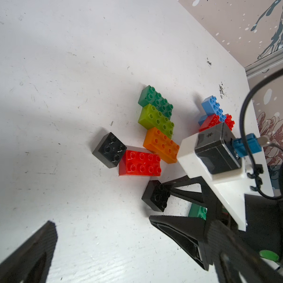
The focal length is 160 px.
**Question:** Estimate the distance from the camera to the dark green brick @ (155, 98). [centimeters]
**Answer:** 28.0 cm.

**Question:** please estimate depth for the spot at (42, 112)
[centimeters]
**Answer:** 17.7 cm.

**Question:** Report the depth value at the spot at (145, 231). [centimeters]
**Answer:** 23.2 cm.

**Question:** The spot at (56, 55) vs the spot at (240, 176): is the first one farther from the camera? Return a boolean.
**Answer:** True

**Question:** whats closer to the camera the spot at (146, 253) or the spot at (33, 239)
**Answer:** The spot at (33, 239).

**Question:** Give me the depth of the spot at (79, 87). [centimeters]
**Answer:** 21.3 cm.

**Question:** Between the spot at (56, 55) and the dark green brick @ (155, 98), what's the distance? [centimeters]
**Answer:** 16.2 cm.

